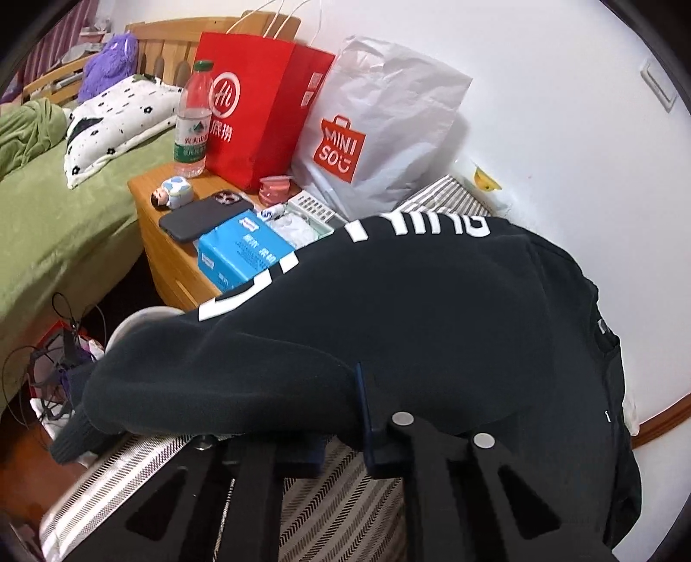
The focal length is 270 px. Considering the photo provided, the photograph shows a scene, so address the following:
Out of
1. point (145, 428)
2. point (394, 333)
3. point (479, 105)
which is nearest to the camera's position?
point (145, 428)

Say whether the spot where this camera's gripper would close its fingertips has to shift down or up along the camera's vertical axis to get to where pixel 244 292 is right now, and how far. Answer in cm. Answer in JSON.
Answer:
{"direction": "up", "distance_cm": 4.0}

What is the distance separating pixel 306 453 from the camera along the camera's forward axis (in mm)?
69

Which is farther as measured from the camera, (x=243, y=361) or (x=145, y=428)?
(x=243, y=361)

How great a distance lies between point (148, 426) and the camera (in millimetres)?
77

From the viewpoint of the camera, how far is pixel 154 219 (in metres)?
0.323

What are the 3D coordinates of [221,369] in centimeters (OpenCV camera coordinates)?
(-5.5, 3.2, 11.0)

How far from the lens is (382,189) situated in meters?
0.402

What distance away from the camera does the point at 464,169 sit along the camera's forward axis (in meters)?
0.358

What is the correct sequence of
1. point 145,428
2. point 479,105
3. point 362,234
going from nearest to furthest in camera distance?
1. point 145,428
2. point 362,234
3. point 479,105

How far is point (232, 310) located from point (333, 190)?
13.47 inches

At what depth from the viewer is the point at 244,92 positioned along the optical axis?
296 millimetres

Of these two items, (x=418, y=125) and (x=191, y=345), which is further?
(x=418, y=125)

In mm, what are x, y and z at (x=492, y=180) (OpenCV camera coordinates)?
(252, -199, 360)

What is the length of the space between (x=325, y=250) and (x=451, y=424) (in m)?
0.140

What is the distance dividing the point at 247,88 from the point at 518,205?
1.586 ft

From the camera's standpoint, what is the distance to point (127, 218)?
16.05 inches

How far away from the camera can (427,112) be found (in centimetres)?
31.0

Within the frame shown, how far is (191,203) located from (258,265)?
18.1cm

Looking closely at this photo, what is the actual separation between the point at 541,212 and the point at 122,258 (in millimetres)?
866

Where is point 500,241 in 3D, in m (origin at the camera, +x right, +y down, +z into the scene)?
(0.186, -0.069, 0.265)

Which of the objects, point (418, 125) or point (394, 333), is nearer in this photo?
point (394, 333)

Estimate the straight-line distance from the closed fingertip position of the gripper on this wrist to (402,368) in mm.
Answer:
37

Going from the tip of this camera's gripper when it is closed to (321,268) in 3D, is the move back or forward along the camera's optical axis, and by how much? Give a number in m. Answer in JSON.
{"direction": "forward", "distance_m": 0.042}

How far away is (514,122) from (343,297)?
43.9 cm

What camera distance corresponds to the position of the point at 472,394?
143 mm

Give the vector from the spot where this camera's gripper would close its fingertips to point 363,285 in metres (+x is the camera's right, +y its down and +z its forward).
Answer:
(0.015, -0.044, 0.042)
